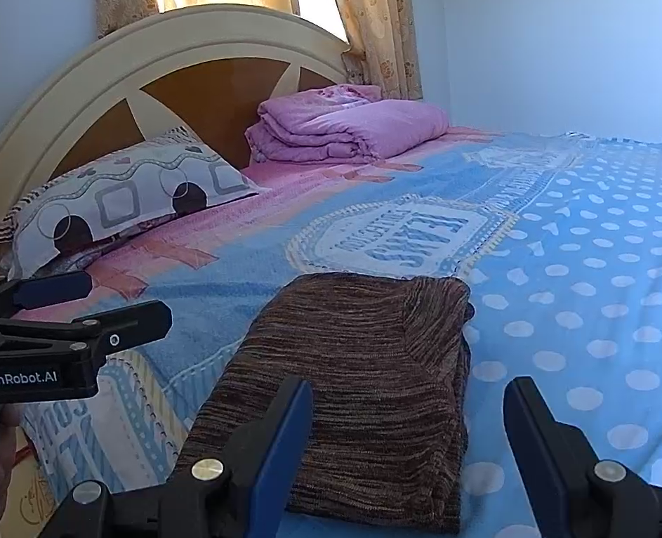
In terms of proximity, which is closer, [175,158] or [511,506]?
[511,506]

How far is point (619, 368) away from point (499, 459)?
151mm

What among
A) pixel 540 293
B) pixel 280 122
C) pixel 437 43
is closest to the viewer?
pixel 540 293

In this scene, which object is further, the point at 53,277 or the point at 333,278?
the point at 333,278

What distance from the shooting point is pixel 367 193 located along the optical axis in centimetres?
86.7

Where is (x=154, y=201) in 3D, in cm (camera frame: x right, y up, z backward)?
(-36.7, 13.5, -82.9)

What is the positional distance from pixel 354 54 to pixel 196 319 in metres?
1.456

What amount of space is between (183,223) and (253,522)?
83.3cm

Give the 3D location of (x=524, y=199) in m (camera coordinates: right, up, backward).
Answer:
(0.346, 0.127, -0.719)

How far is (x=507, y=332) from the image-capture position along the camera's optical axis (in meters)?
0.394

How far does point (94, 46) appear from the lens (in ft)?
3.016

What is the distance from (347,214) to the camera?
0.776m

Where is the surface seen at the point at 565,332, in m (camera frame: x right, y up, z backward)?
(0.227, -0.063, -0.375)

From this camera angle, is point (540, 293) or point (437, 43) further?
point (437, 43)

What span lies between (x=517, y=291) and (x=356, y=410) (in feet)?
0.870

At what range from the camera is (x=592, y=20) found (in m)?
1.685

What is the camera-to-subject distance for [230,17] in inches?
47.06

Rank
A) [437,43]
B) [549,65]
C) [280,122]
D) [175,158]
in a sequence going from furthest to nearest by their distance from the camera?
[437,43] → [549,65] → [280,122] → [175,158]

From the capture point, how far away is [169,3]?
1.066m

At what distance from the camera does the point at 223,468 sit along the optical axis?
8.0 cm

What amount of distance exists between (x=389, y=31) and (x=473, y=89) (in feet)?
2.836

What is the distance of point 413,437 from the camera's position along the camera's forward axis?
0.264m

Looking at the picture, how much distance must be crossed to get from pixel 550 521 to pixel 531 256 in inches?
20.43
